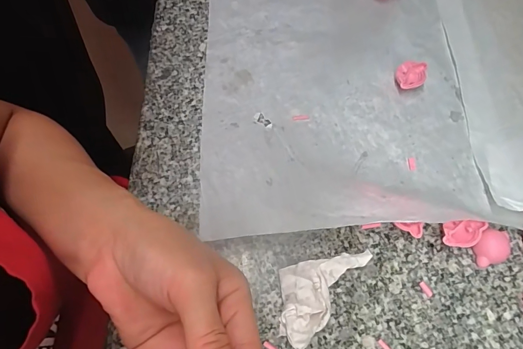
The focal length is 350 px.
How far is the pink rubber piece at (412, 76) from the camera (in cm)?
35.6
